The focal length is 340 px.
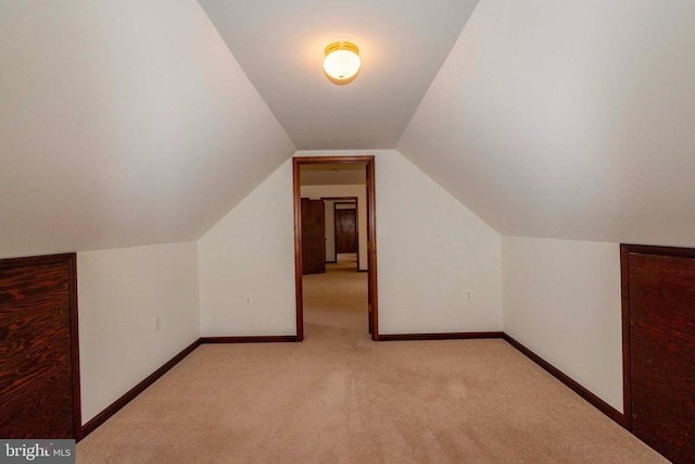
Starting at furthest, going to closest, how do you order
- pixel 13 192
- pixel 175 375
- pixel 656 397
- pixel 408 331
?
pixel 408 331, pixel 175 375, pixel 656 397, pixel 13 192

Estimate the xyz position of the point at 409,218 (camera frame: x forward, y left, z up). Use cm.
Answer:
(346, -64, 13)

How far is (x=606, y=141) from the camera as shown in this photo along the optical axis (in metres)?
1.28

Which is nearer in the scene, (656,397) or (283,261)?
(656,397)

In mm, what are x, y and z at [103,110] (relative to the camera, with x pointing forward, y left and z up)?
(1200, 869, 434)

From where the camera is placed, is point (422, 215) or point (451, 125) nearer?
point (451, 125)

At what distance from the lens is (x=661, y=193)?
1.32 metres

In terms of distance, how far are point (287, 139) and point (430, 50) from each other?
1651 millimetres

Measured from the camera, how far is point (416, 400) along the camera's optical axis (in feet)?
7.20

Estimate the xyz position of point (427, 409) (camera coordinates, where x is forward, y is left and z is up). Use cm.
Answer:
(209, -50, -110)

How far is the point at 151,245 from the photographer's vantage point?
2.61 m

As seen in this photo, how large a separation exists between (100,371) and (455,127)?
2.63 m

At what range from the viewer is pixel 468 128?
78.9 inches

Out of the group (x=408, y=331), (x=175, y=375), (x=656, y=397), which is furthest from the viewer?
(x=408, y=331)

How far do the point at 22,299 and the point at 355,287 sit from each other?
5003 mm

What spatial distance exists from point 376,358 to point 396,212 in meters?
1.42

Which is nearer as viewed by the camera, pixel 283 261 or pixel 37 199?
pixel 37 199

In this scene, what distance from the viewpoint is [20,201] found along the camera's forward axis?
1250 mm

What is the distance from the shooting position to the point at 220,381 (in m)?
2.54

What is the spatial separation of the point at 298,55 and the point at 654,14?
51.9 inches

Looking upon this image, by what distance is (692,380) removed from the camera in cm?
151

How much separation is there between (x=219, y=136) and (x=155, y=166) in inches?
17.8

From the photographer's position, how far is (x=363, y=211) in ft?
27.7
